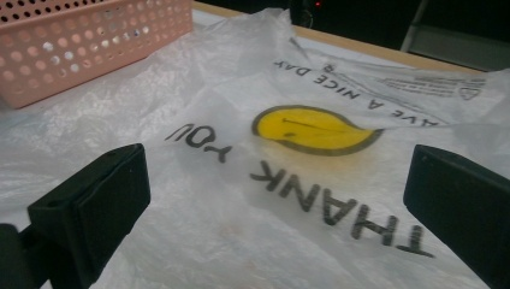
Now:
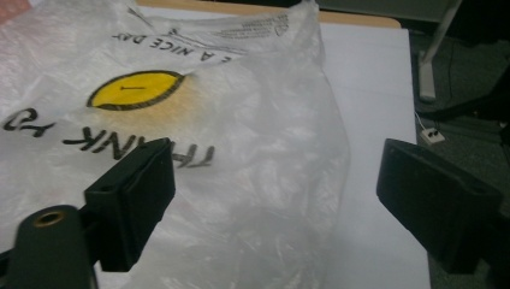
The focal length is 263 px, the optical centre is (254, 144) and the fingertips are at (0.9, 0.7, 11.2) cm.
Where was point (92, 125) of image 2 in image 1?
[270, 161]
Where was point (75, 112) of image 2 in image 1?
[251, 140]
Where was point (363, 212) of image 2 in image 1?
out of view
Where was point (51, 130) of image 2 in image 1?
[230, 156]
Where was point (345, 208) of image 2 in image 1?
out of view
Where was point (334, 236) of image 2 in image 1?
out of view
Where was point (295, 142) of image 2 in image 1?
out of view
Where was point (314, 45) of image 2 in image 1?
out of view
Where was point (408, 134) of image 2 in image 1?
out of view
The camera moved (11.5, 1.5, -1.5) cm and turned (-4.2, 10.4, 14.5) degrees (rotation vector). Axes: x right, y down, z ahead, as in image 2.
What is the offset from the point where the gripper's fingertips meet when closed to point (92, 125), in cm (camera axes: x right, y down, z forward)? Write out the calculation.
Match in image 1: (270, 161)
Lens distortion: small
Without the rotation = (270, 161) rotated by (4.2, -10.4, -14.5) degrees = (224, 143)
Shift in x = 224 − 92 = 132 px
Pixels from centre = 224 − 254 = -30 px
Depth = (focal length × move right − pixels from centre × move ahead) / shift = (263 × 11.5 − (-30) × (-1.5)) / 132 = (3024.5 − 45) / 132 = 2979.5 / 132 = 22.6 cm
Right of the camera ≈ -14.1 cm
Down from the camera ≈ -1.6 cm
From the fingertips = (right, down, depth) − fingertips = (-14.1, -1.6, 22.6) − (0.9, 0.7, 11.2) = (-15.0, -2.3, 11.4) cm
Would closing now pinch that exact spot? no
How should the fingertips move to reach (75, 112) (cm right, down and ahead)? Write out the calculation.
Match in image 1: (251, 140)
Lens distortion: small
Without the rotation = (251, 140) rotated by (4.2, -10.4, -14.5) degrees = (200, 128)
Shift in x = 200 − 75 = 125 px
Pixels from centre = 200 − 254 = -54 px
Depth = (focal length × move right − pixels from centre × move ahead) / shift = (263 × 11.5 − (-54) × (-1.5)) / 125 = (3024.5 − 81) / 125 = 2943.5 / 125 = 23.5 cm
Right of the camera ≈ -16.2 cm
Down from the camera ≈ -2.9 cm
From the fingertips = (right, down, depth) − fingertips = (-16.2, -2.9, 23.5) − (0.9, 0.7, 11.2) = (-17.1, -3.6, 12.3) cm
Would closing now pinch that exact spot? no
